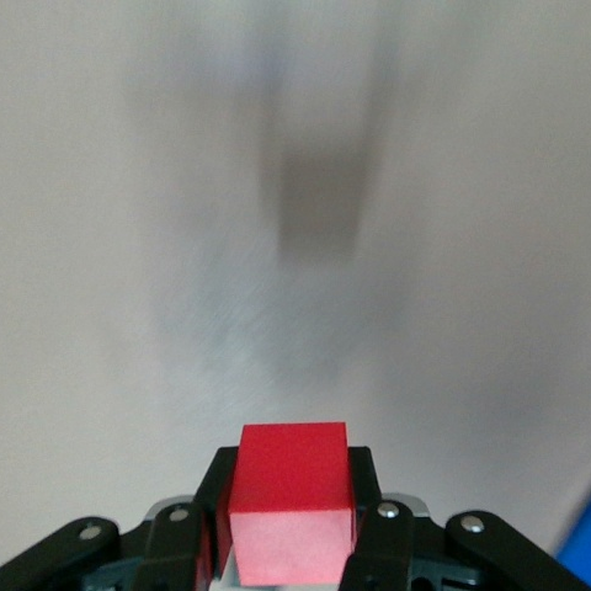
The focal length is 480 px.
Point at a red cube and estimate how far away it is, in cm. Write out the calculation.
Pixel: (291, 501)
Endpoints: (229, 506), (352, 502)
Apparent size = sqrt((352 - 229)^2 + (506 - 502)^2) = 123 px
Real size ≈ 3.4 cm
Depth = focal length * real size / apparent size = 480 * 3.4 / 123 = 13.3 cm
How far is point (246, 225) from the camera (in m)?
0.225
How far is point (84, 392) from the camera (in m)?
0.265
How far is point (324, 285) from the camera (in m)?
0.244
